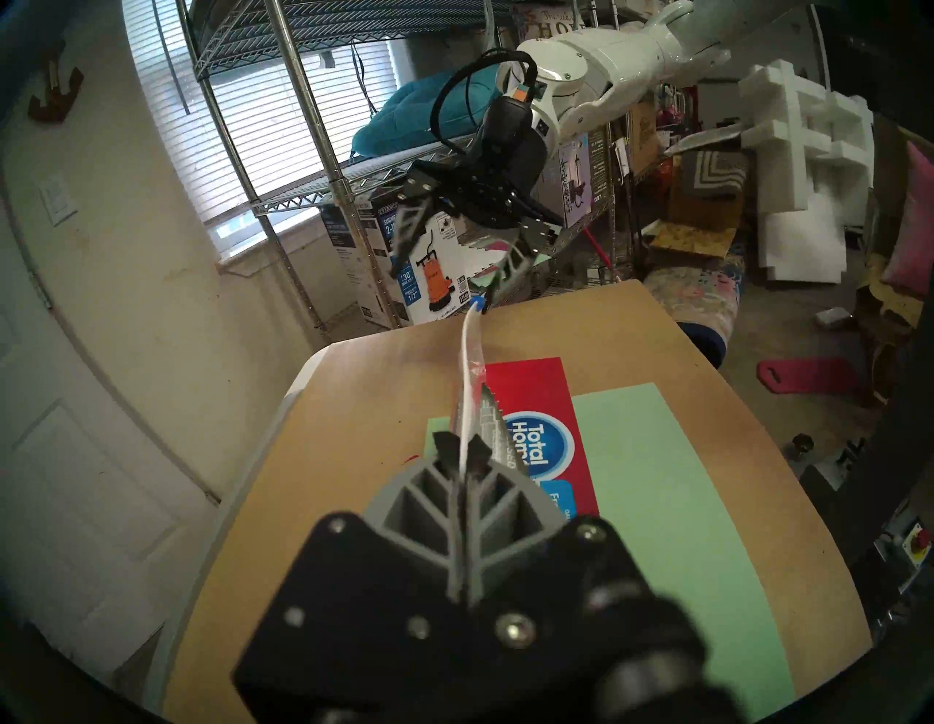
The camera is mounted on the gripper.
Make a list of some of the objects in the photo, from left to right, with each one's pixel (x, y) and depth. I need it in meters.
- window blind: [261, 111]; 0.893 m
- metal wire shelf: [362, 176]; 0.692 m
- teal cushion: [402, 123]; 0.923 m
- white cardboard box: [432, 285]; 0.824 m
- white cardboard box: [564, 186]; 1.121 m
- brown cardboard box: [645, 148]; 1.636 m
- green paper sheet: [649, 482]; 0.241 m

